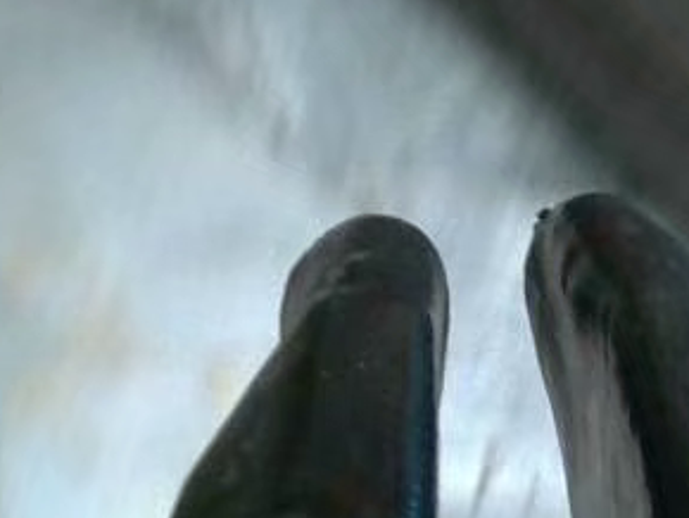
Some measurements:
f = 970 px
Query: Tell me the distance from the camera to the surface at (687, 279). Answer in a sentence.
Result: Seen from the camera, the surface at (687, 279) lies at a depth of 0.074 m.
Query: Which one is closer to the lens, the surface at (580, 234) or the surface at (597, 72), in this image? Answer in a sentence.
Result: In this photo, of the surface at (580, 234) and the surface at (597, 72), the one closer to the camera is the surface at (580, 234).
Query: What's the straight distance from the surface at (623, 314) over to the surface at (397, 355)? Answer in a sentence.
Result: The surface at (397, 355) lies at a distance from the surface at (623, 314) of about 0.017 m.
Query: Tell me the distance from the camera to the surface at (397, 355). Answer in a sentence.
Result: The depth at the surface at (397, 355) is 0.070 m.
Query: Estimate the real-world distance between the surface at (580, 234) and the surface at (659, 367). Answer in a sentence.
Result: Taking depth into account, the surface at (580, 234) and the surface at (659, 367) are 0.024 m apart.
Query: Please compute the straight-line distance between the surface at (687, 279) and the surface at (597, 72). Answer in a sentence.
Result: distance from the surface at (687, 279) to the surface at (597, 72) is roughly 0.867 m
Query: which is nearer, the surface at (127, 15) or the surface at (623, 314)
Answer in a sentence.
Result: Out of the surface at (127, 15) and the surface at (623, 314), closest to the camera is the surface at (623, 314).
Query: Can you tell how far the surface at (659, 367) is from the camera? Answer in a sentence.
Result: The image puts the surface at (659, 367) at a depth of 0.063 m.
